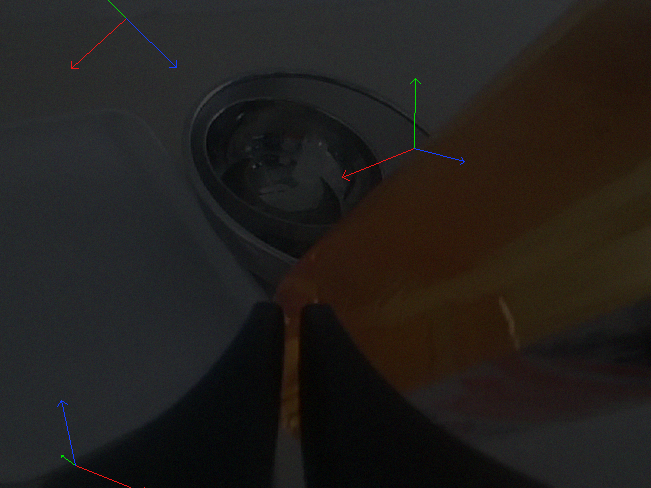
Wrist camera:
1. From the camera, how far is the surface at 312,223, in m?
Its depth is about 0.41 m.
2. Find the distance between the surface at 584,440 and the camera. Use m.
0.42 m, roughly.
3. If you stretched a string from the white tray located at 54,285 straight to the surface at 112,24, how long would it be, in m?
Straight line: 0.34 m.
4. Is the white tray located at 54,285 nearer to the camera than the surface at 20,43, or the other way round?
The white tray located at 54,285 sits closer.
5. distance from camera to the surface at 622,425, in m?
0.44 m from the camera.
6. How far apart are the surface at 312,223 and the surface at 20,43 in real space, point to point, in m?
I'd say 0.35 m.
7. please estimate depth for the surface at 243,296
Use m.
Looks like 0.42 m.
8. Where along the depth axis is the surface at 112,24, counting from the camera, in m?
That's 0.60 m.
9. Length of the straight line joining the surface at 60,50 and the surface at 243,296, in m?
My estimate is 0.32 m.
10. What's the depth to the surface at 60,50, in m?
Approximately 0.55 m.
